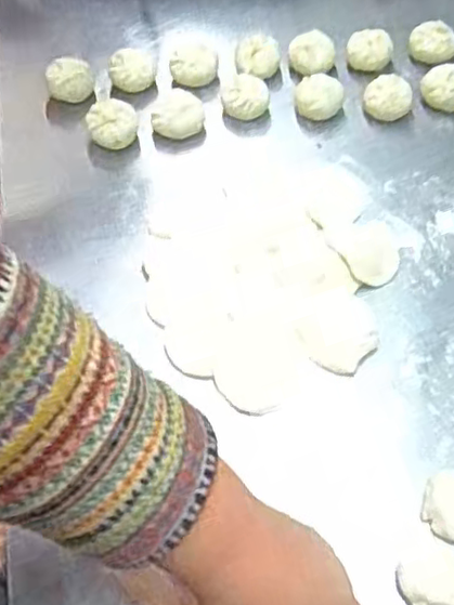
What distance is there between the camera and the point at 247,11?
675 millimetres

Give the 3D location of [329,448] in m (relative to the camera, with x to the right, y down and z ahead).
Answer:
(0.069, 0.096, 0.467)

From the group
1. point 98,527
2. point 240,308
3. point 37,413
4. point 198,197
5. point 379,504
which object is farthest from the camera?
point 198,197

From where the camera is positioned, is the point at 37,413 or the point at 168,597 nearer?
the point at 37,413

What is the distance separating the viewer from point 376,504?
44.9 cm

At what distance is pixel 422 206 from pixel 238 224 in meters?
0.15

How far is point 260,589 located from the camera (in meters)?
0.33

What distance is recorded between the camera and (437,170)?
56.3cm

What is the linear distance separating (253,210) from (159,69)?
6.56 inches

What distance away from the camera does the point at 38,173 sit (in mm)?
593

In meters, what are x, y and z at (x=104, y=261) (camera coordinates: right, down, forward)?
(-0.093, -0.032, 0.536)

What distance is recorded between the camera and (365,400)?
1.559ft

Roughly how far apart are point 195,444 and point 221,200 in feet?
0.93

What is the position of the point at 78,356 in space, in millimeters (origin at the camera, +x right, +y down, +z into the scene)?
(-57, 20, 276)

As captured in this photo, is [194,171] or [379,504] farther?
[194,171]

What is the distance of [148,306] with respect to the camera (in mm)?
514

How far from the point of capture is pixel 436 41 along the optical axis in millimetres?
599

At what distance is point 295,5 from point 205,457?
513mm

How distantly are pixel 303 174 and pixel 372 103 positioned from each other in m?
0.09

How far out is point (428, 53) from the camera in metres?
0.61

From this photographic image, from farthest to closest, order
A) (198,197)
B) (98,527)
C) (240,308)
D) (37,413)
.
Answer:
(198,197)
(240,308)
(98,527)
(37,413)

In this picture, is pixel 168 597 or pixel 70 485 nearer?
pixel 70 485

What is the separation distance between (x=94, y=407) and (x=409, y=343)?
278 mm
